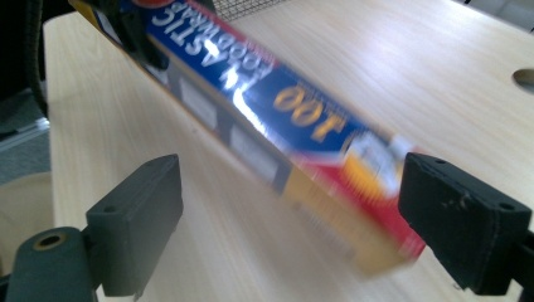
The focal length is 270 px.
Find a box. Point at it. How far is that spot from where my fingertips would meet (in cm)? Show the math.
Where the fingertips would meet: at (288, 166), depth ≈ 11.2 cm
Box: at (325, 159), depth ≈ 13.3 cm
Ahead = object depth − fingertip depth = 13.3 − 11.2 = 2.1 cm
Right of the fingertips ≈ 2.0 cm
Down from the fingertips ≈ -0.2 cm
Straight-line distance = √(ahead² + right² + down²) = √(2.1² + 2.0² + (-0.2)²) = 2.9 cm
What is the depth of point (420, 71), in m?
0.331
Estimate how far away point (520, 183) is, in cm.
23.5
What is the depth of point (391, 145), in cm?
13.6
